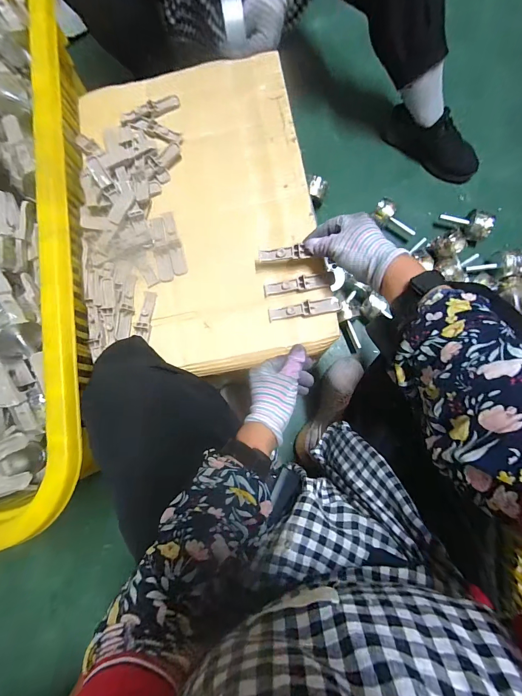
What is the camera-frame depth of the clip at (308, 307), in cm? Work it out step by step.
Edge pixels: (268, 315), (340, 303)
Physical size parallel to the image plane ≈ 10.2 cm
Size in pixels = √((340 - 268)² + (315 - 303)²) = 73 px
Focal length ≈ 320 px
Depth = focal length · physical size / size in pixels = 320 · 10.2 / 73 = 44.7 cm
